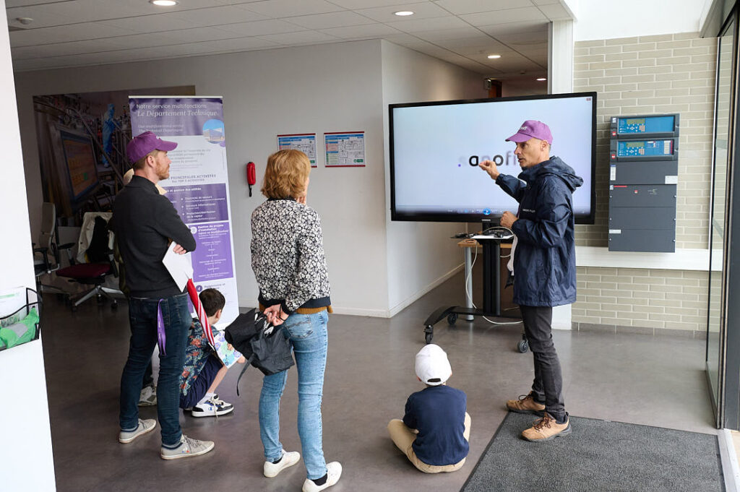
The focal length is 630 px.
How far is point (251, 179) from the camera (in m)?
6.09
